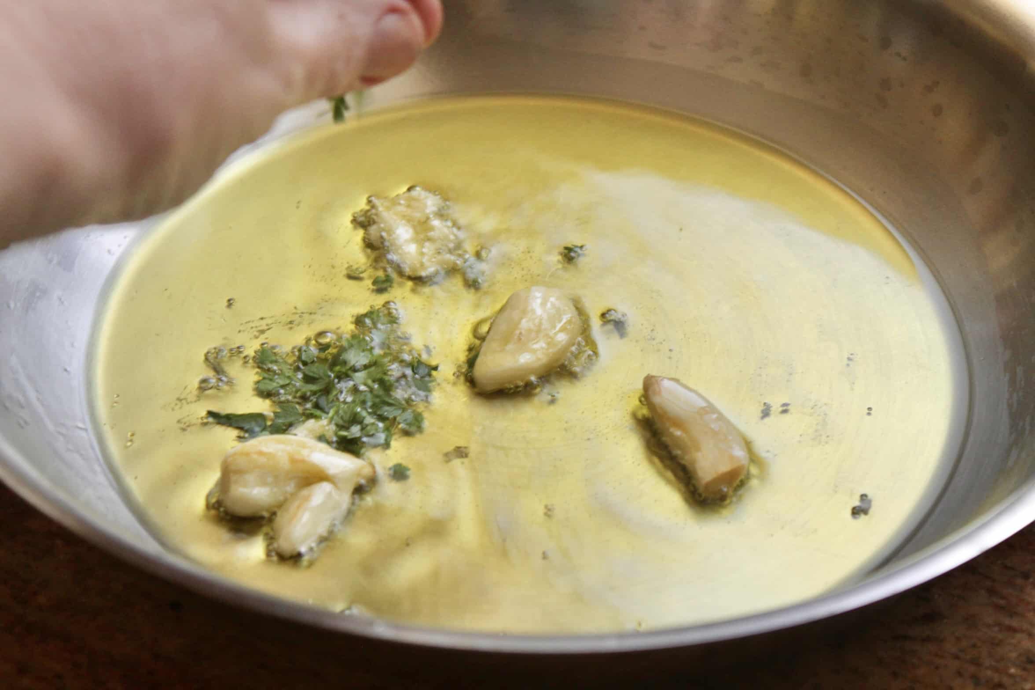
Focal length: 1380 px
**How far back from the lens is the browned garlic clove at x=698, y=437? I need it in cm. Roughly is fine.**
28

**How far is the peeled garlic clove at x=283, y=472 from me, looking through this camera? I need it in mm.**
266

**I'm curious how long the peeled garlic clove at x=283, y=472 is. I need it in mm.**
29

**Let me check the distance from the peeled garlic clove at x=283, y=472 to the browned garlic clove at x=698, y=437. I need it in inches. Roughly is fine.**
3

